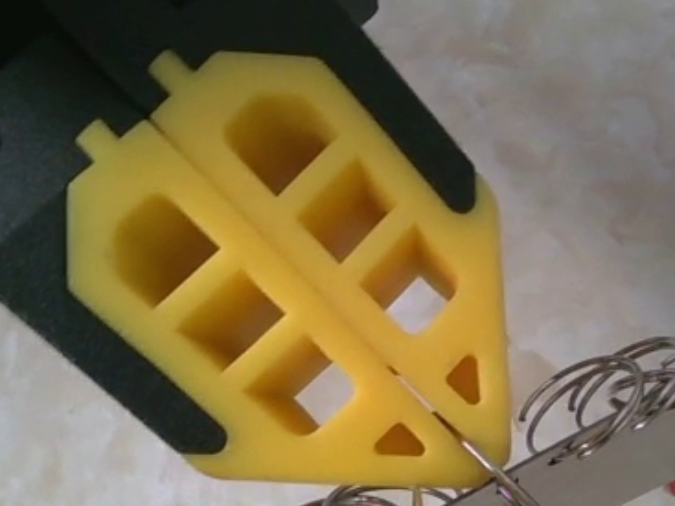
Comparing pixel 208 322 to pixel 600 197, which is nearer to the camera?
pixel 208 322

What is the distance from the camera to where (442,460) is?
91mm

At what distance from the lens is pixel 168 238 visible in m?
0.09

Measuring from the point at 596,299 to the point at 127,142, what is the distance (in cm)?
25.2

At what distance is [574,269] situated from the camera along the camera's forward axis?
307 millimetres

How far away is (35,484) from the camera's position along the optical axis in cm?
35.1

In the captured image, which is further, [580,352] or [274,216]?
[580,352]

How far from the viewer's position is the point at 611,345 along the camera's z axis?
283mm

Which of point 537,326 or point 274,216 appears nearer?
point 274,216

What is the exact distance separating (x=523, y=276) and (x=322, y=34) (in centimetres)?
24.5

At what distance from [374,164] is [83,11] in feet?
0.12

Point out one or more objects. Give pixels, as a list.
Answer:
- keyring (637, 471)

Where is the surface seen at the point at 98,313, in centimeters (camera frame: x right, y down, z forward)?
(-2.7, 0.7, 8.5)

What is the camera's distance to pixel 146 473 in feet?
1.09

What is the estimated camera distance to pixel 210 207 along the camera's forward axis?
0.09 m

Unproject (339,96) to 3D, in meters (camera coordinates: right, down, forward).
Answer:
(0.000, -0.018, 0.087)

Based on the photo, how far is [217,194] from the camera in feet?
0.28
